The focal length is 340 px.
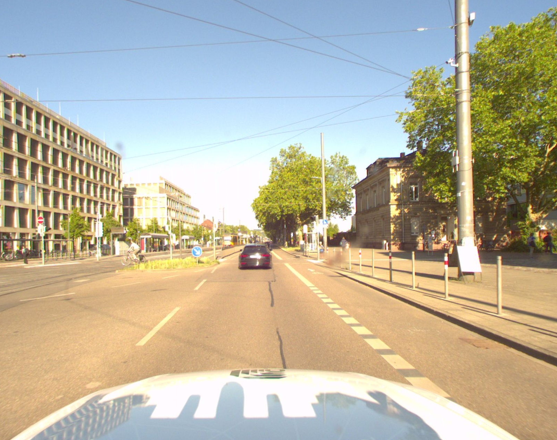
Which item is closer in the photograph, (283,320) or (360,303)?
(283,320)

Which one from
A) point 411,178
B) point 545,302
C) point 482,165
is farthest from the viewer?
point 411,178

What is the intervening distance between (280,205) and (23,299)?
48688mm

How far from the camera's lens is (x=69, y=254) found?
1244 inches

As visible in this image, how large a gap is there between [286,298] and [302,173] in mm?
49262

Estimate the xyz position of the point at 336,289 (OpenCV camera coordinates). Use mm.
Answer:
(1795, 2203, 10762)

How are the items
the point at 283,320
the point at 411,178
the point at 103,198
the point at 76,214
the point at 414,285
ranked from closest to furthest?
the point at 283,320
the point at 414,285
the point at 411,178
the point at 76,214
the point at 103,198

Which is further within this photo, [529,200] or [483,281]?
[529,200]

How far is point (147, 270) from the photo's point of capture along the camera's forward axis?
682 inches

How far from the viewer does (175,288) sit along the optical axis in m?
11.2

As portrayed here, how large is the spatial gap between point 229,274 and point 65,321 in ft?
32.7

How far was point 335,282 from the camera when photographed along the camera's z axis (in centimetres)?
1269

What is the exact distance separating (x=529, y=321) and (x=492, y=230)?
39129mm

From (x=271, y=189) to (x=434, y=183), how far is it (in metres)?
25.9

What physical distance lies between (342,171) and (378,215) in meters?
17.2

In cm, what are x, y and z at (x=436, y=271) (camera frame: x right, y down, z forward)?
(673, 223, 1496)

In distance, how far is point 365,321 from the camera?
21.3ft

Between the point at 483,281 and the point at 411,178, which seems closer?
the point at 483,281

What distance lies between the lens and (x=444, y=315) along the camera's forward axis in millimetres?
6948

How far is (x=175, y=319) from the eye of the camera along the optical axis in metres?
6.65

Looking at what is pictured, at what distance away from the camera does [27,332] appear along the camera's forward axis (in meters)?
5.48

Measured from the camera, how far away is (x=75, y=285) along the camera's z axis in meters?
11.8

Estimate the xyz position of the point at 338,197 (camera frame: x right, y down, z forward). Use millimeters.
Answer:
(9925, -3720, 58450)
